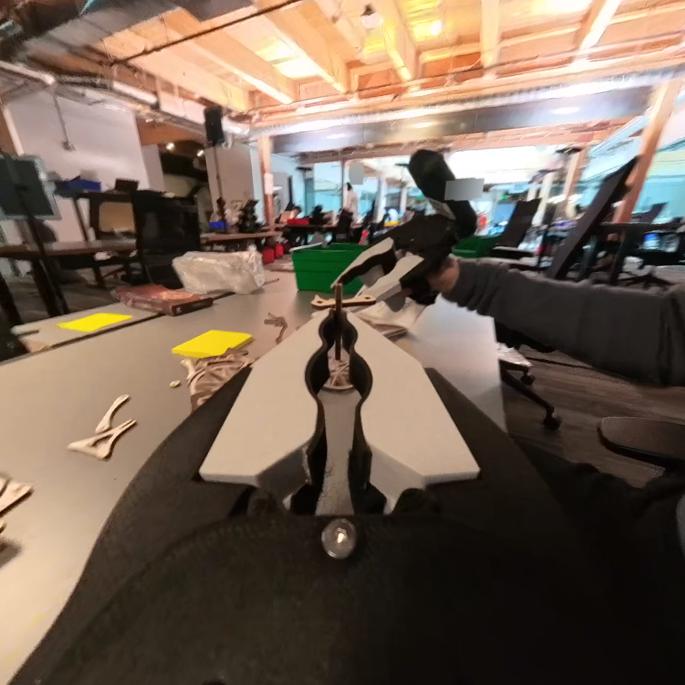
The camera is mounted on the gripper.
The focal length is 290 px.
<question>Depth-wise, how much farther is the spot at pixel x=489, y=54 than the grey table at x=74, y=370?
1. 150.1 inches
2. 88.8 inches</question>
<answer>1</answer>
<question>Which is farther away in this picture, the bag at x=218, y=270 or the spot at pixel x=627, y=8?
1. the spot at pixel x=627, y=8
2. the bag at x=218, y=270</question>
<answer>1</answer>
<question>Taking depth into account, what's the distance between the spot at pixel x=318, y=466 and the bag at x=218, y=270?
1. 53.2 inches
2. 26.9 inches
3. 13.6 inches
4. 105.5 inches</question>
<answer>2</answer>
<question>For this image, determine the depth of the spot at pixel x=670, y=248.
1. 144.5 inches
2. 247.1 inches</question>
<answer>1</answer>
<question>please estimate depth for the spot at pixel x=596, y=396
1. 28.7 inches
2. 60.2 inches</question>
<answer>2</answer>
<question>How much distance separates the camera from the spot at pixel x=679, y=481?
1. 10.8 inches
2. 20.9 inches</question>
<answer>1</answer>
<question>Could you estimate how far the spot at pixel x=318, y=466 is from the camera?
1. 6.2 inches
2. 13.4 inches
3. 2.8 inches</question>
<answer>3</answer>
<question>Estimate how far from the lens the spot at pixel x=116, y=512 is.
1. 1.3 inches
2. 2.3 inches
3. 0.8 inches
4. 3.9 inches</question>
<answer>2</answer>
